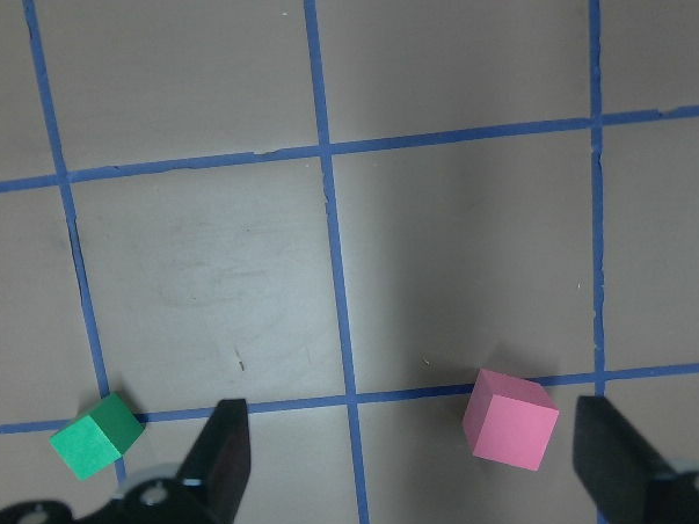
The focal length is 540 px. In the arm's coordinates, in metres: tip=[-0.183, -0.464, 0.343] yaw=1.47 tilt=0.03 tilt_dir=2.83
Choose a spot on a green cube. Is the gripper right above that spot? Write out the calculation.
Green cube: at (99, 437)
Spot straight below the gripper: (390, 255)
Offset right in the picture ≈ -0.258 m
Offset up in the picture ≈ -0.151 m
Picture right, in the arm's axes = (cos(yaw), sin(yaw)) = (cos(1.47), sin(1.47)) = (0.101, 0.995)
Picture up, in the arm's axes = (-sin(yaw), cos(yaw)) = (-0.995, 0.101)
Move = offset right · picture right + offset up · picture up = -0.258 · (0.101, 0.995) + (-0.151) · (-0.995, 0.101) = (0.124, -0.272) m
New position = tip + move = (-0.183, -0.464) + (0.124, -0.272) = (-0.059, -0.736) m
Length of the move = √(0.124² + (-0.272)²) = 0.299 m
Lined up (within 0.02 m)? 0.299 ≥ 0.02, so no
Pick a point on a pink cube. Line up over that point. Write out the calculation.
Pink cube: at (510, 416)
Spot straight below the gripper: (390, 255)
Offset right in the picture ≈ 0.098 m
Offset up in the picture ≈ -0.131 m
Picture right, in the arm's axes = (cos(yaw), sin(yaw)) = (cos(1.47), sin(1.47)) = (0.101, 0.995)
Picture up, in the arm's axes = (-sin(yaw), cos(yaw)) = (-0.995, 0.101)
Move = offset right · picture right + offset up · picture up = 0.098 · (0.101, 0.995) + (-0.131) · (-0.995, 0.101) = (0.140, 0.084) m
New position = tip + move = (-0.183, -0.464) + (0.140, 0.084) = (-0.043, -0.380) m
Length of the move = √(0.140² + 0.084²) = 0.163 m
Lined up already (within 0.02 m)? 0.163 ≥ 0.02, so no
